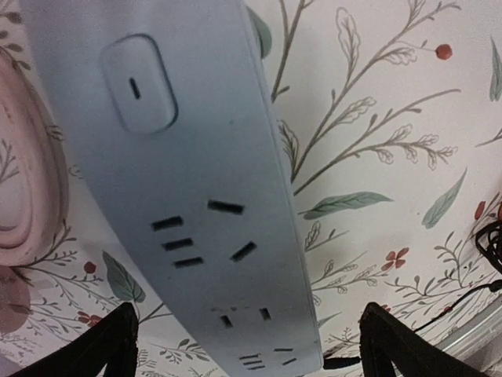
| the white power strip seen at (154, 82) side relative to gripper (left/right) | left |
